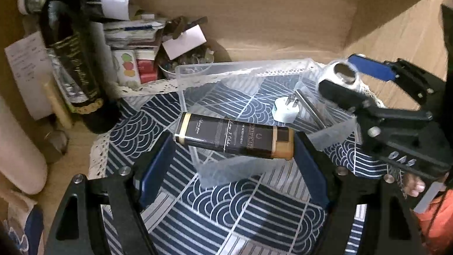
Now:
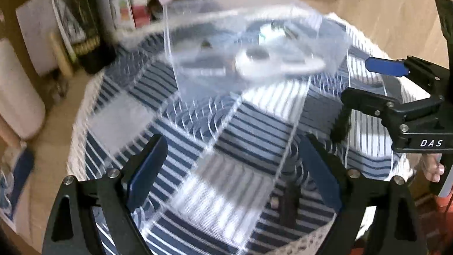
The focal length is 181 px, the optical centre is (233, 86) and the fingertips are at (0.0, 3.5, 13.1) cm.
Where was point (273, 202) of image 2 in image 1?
out of view
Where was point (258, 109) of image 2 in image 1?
[274, 190]
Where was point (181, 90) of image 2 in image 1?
[199, 175]
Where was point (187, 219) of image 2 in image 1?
out of view
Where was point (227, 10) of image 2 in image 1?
[240, 68]
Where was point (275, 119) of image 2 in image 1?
[290, 198]
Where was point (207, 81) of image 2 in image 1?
[225, 163]
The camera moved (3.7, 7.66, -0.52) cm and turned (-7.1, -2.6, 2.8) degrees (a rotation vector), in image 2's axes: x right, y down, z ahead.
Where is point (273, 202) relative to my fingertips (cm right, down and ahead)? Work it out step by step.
Match in image 1: out of view, so can't triangulate
Depth by eye ~ 13.5 cm
Right of the camera ~ 3.6 cm
Down from the camera ~ 10.4 cm
Offset = (right, down, depth) - fingertips = (3.6, 10.4, 13.5) - (0.0, 3.5, 13.1) = (3.6, 6.9, 0.4) cm
Between the fingers? no
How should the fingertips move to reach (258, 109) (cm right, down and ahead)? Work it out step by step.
Match in image 1: (274, 190)
Lens distortion: too large to triangulate
Depth by eye ~ 21.2 cm
Right of the camera = (x - centre x) * depth / focal length = (258 - 233) * 21.2 / 181 = 2.9 cm
Down from the camera = (y - centre y) * depth / focal length = (109 - 86) * 21.2 / 181 = 2.7 cm
Offset = (right, down, depth) - fingertips = (2.9, 2.7, 21.2) - (0.0, 3.5, 13.1) = (2.9, -0.8, 8.1) cm
Between the fingers? no
